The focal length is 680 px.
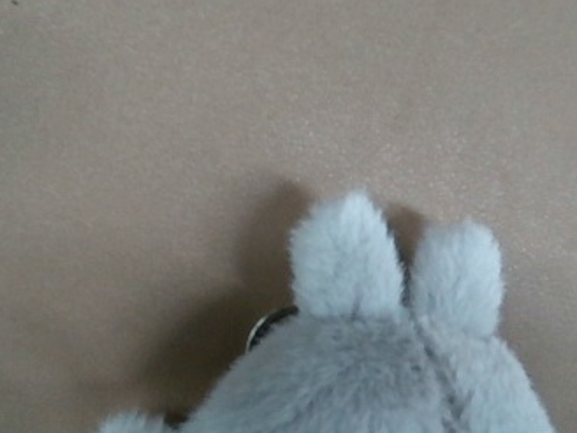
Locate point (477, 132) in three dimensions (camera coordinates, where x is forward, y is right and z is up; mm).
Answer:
(163, 46, 20)

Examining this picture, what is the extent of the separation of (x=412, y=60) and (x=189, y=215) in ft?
0.201

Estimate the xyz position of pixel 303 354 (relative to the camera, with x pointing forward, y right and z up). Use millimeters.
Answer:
(132, 3, -27)

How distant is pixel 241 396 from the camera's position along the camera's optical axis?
0.129 metres

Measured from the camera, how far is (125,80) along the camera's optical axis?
0.145 meters

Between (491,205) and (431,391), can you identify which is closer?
(431,391)

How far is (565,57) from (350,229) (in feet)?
0.241

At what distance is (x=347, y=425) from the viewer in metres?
0.122

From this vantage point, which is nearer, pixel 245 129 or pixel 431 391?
pixel 431 391

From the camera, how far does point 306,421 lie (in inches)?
4.81

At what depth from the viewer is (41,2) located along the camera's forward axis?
0.458 feet

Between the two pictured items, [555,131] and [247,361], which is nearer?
[247,361]

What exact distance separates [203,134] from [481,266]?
6.7 cm

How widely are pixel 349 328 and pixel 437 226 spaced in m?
0.041

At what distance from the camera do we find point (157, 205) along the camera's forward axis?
5.86 inches

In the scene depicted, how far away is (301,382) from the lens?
12.7 cm

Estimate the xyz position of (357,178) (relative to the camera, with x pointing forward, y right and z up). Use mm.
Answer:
(158, 16, 9)

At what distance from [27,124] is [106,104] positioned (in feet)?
0.051

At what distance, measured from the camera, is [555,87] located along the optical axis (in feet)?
0.545

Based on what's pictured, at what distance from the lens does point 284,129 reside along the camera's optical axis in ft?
0.501

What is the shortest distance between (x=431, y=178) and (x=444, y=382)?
0.053 meters
